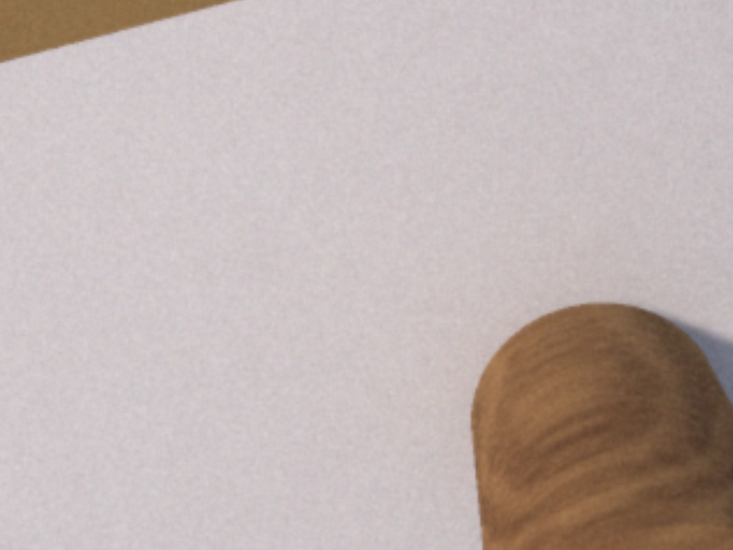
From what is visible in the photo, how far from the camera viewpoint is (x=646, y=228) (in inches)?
7.41

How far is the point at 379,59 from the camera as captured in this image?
0.18 m

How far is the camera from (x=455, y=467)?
0.20m

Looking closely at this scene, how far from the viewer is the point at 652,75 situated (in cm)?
18.0

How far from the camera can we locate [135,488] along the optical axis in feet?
0.68

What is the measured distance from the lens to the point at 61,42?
7.17 inches

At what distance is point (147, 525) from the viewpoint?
0.21m
